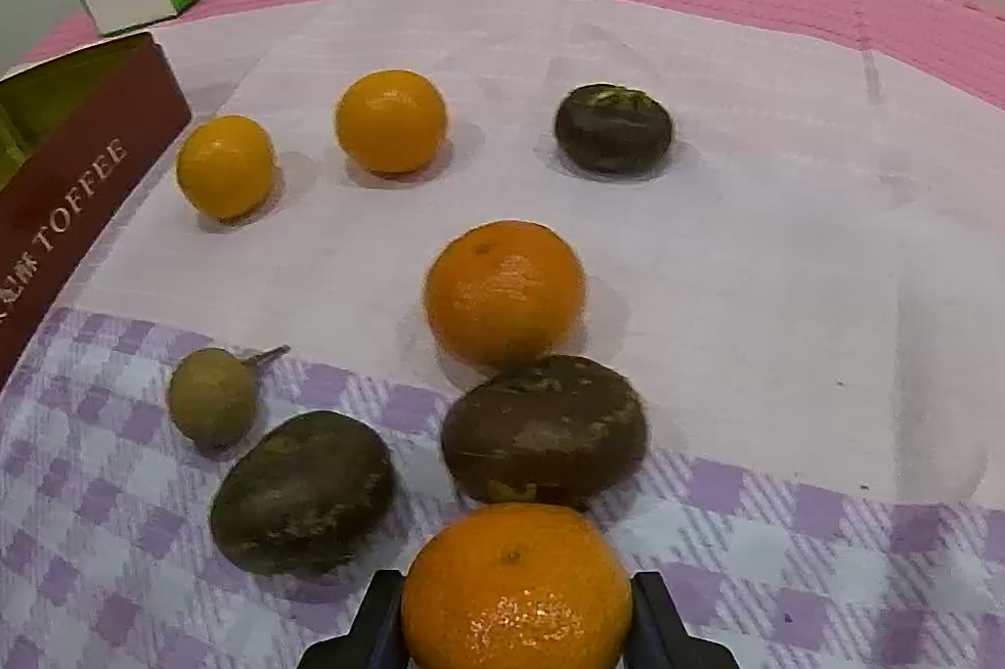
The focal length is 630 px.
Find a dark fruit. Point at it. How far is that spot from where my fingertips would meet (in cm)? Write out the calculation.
Where the fingertips would meet: pixel (521, 601), depth ≈ 12.9 cm
Dark fruit: pixel (550, 432), depth ≈ 11.6 cm
Ahead = object depth − fingertip depth = 11.6 − 12.9 = -1.3 cm
Right of the fingertips ≈ 0.5 cm
Down from the fingertips ≈ -3.6 cm
Distance = √(ahead² + right² + down²) = √((-1.3)² + 0.5² + (-3.6)²) = 3.9 cm
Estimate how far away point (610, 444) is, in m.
0.116
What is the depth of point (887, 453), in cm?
13.7
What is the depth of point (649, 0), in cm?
26.1
